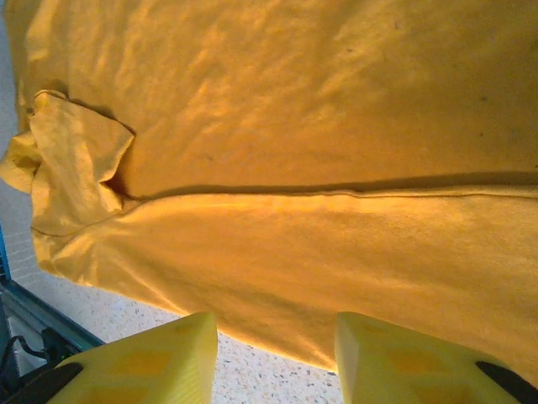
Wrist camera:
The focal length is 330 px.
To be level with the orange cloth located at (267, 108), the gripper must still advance 5 in.
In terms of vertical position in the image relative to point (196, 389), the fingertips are further up.
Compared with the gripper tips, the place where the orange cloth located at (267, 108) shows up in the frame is higher.
